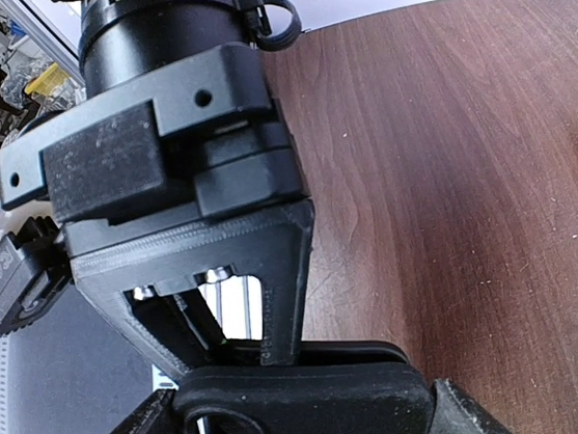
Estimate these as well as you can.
Check whether the distance from the camera to the spot at (147, 407) exceeds 0.2m. Yes or no?
No.
Checking: how far is the spot at (520, 266) from my camera right now? No need to be exact.
The estimated depth of the spot at (520, 266) from the camera is 0.24m.
What's the camera's distance to the spot at (502, 87)? No need to be exact.
From the viewpoint of this photo, the spot at (502, 87) is 0.31m away.
How much distance separates the camera from the spot at (330, 305)? No need to be exact.
The spot at (330, 305) is at a depth of 0.29m.
Could you check which is nearer to the camera, the spot at (568, 281) or the spot at (141, 411)?
Comparing how far the spot at (568, 281) and the spot at (141, 411) are from the camera, the nearer is the spot at (141, 411).
Along the viewing direction, how far away is the spot at (553, 133)? No need to be exact.
The spot at (553, 133) is at a depth of 0.27m.
